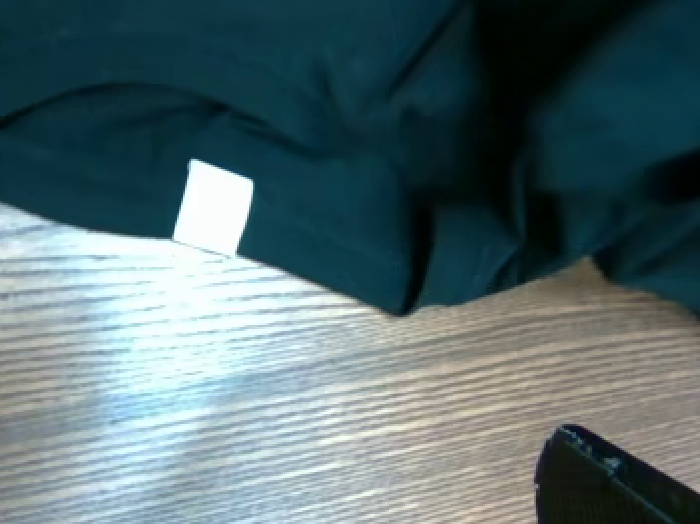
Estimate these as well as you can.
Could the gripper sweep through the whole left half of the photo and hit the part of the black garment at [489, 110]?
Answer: no
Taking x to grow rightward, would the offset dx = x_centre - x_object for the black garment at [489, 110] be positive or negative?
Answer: negative
